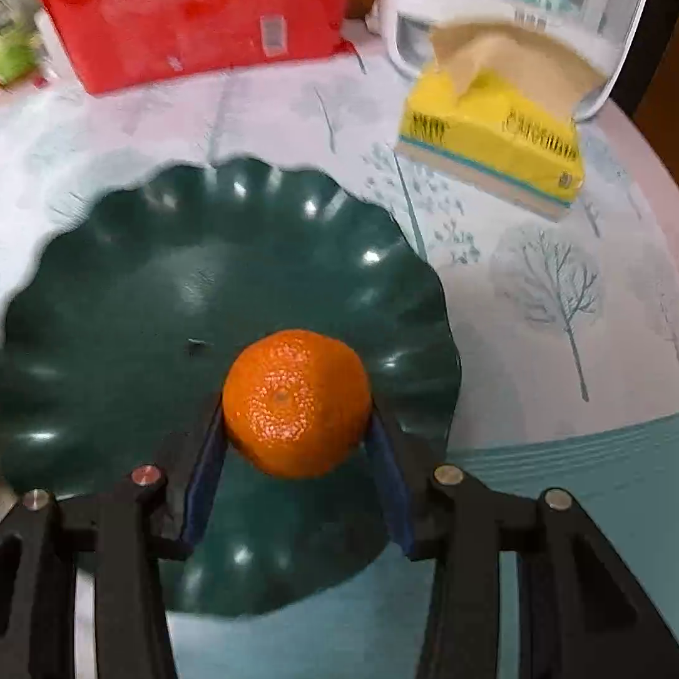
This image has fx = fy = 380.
Prompt: Suppose you stand behind the camera facing the same way. Which shoulder, right or left, is the green plate at (139, 308) closer to?
A. right
B. left
Response: B.

Prompt: If the ratio of the length of the yellow tissue pack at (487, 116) to the length of the orange at (295, 398) were reported as greater than 1, would that be an error?
A. no
B. yes
Response: A.

Prompt: In a left-right mirrored copy of this photo, which side shows the yellow tissue pack, right or left?
A. right
B. left
Response: B.

Prompt: If the image were spun a whole turn in its own plane, would the yellow tissue pack lie to the right or left of the orange at (295, 398)?
A. left
B. right
Response: B.

Prompt: If the yellow tissue pack were laid flat and centered on top of the orange at (295, 398), would it overhang the edges?
A. yes
B. no
Response: A.

